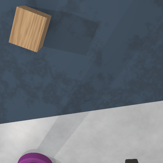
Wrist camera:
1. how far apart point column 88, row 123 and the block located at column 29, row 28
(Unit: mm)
237 millimeters
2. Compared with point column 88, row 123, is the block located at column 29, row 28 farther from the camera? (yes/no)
No
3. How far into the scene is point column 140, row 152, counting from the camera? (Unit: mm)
467 millimeters
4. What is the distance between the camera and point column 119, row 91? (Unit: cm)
40.7 centimeters
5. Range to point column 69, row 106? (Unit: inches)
16.7 inches
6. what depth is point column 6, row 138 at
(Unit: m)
0.460 meters
